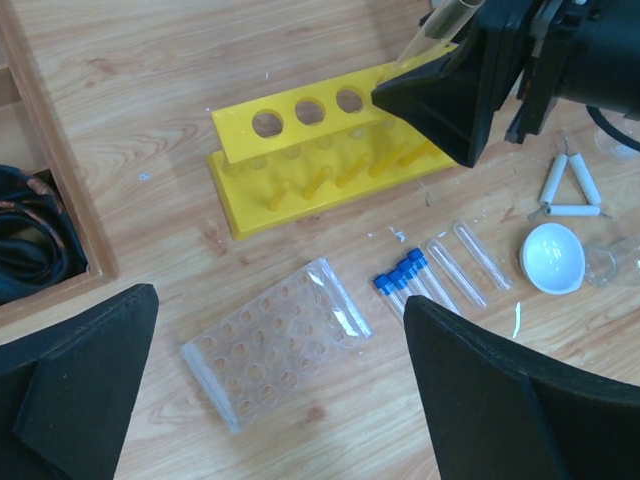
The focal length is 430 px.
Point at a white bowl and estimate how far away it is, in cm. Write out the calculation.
Pixel: (551, 254)
Endpoints: (553, 223), (553, 294)
Apparent size = 294 - 223 = 71 px
True size ≈ 6.6 cm
Distance = focal length × true size / apparent size = 430 × 6.6 / 71 = 40.0 cm
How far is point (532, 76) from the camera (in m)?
0.21
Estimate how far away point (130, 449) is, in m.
0.33
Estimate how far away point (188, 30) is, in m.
0.39
